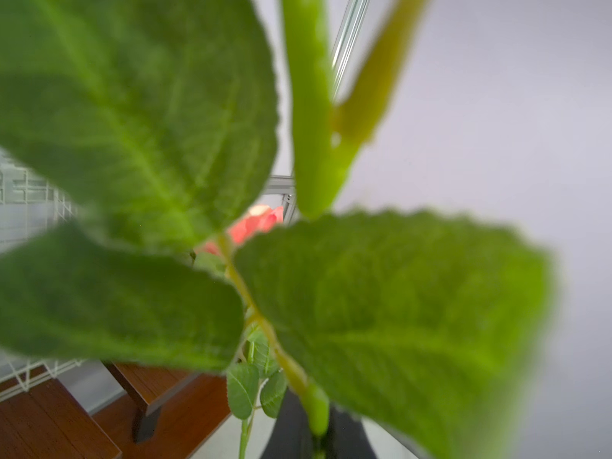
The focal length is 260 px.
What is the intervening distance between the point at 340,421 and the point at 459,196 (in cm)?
49.3

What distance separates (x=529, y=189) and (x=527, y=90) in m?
0.147

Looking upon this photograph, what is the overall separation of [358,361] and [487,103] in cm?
51.7

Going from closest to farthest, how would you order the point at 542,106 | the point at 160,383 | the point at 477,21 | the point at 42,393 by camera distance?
the point at 160,383
the point at 42,393
the point at 542,106
the point at 477,21

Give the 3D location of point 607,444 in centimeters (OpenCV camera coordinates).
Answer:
(50.0, 33.3, 39.6)

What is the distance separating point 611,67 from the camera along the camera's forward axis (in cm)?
33.0

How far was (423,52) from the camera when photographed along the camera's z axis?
0.457 metres

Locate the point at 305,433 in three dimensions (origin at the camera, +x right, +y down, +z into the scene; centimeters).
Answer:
(0.0, 4.5, 6.2)

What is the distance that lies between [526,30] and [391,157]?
26.8 cm

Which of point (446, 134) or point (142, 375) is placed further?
point (446, 134)

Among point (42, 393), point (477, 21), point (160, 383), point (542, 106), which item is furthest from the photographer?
point (477, 21)

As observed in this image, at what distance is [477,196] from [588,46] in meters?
0.237

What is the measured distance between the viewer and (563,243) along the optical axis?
0.388m

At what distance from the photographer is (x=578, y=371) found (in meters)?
0.402

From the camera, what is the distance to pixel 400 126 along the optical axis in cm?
49.8

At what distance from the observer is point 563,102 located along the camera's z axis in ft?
1.191

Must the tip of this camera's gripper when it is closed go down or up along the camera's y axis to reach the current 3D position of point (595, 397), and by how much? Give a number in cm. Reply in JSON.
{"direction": "down", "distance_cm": 21.1}

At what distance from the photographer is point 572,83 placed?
355mm

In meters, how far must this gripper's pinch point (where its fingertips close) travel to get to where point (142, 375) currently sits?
0.274

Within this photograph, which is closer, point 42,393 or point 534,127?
point 42,393

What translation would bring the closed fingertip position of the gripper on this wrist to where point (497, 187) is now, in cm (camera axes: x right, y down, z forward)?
(32.7, -11.8, 32.9)

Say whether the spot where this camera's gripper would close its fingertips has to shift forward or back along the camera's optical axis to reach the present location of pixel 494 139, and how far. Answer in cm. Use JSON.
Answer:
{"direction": "forward", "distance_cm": 32.1}

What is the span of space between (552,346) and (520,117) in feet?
1.204

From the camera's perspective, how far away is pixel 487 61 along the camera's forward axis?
16.03 inches

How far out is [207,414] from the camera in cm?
48.2

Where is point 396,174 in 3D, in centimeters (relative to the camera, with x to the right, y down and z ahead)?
(18.7, -10.4, 51.6)

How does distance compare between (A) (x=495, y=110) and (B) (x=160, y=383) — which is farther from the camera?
(A) (x=495, y=110)
